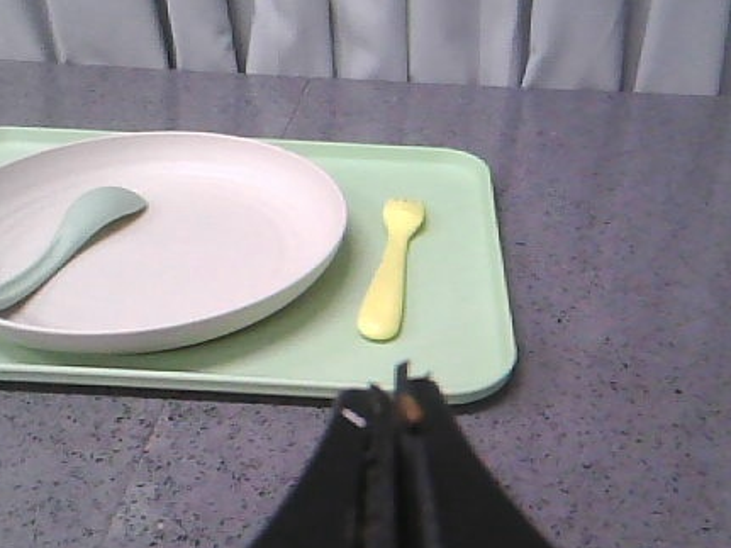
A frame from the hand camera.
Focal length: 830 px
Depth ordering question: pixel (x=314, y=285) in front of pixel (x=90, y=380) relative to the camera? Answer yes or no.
No.
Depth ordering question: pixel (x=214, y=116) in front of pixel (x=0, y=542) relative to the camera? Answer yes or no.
No.
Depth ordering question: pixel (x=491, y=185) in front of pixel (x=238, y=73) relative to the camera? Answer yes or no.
Yes.
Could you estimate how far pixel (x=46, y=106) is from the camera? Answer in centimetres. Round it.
69 centimetres.
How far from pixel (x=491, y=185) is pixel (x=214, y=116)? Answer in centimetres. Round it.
25 centimetres.
